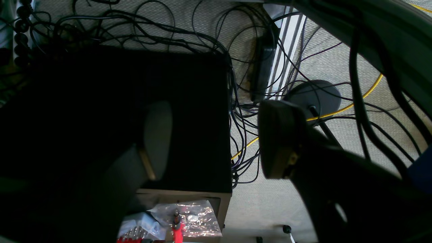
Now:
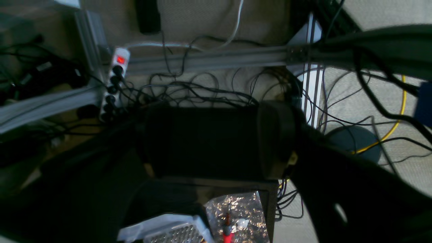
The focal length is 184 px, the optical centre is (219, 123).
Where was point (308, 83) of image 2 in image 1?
[287, 31]
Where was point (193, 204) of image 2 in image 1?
[137, 206]
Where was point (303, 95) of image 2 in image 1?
[277, 45]
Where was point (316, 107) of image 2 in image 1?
[289, 61]
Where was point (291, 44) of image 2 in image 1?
out of view
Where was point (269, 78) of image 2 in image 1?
[240, 17]
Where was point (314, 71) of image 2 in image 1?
[296, 16]
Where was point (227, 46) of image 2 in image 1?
out of view
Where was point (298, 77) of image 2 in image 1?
[276, 21]
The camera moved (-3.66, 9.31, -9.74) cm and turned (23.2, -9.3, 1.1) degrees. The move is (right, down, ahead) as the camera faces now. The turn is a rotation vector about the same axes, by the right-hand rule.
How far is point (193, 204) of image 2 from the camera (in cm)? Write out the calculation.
Match in image 1: (137, 206)
Lens distortion: small
With the camera's turn undone = (137, 206) rotated by (-23.2, 9.3, -1.1) degrees = (153, 314)
Shift in y = 314 - 204 = 110 px
Pixels from centre = 314 - 123 = 191 px
Depth = (focal length * move down - pixels from centre * move ahead) / shift = (184 * 9.31 - 191 * (-9.74)) / 110 = (1713.04 - (-1860.34)) / 110 = 3573.38 / 110 = 32.5 cm
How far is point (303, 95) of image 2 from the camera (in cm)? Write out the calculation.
Match in image 1: (277, 45)
Lens distortion: small
With the camera's turn undone = (277, 45) rotated by (-23.2, 9.3, -1.1) degrees = (305, 120)
Shift in y = 120 - 95 = 25 px
Pixels from centre = 120 - 123 = -3 px
Depth = (focal length * move down - pixels from centre * move ahead) / shift = (184 * 9.31 - (-3) * (-9.74)) / 25 = (1713.04 - 29.22) / 25 = 1683.82 / 25 = 67.4 cm
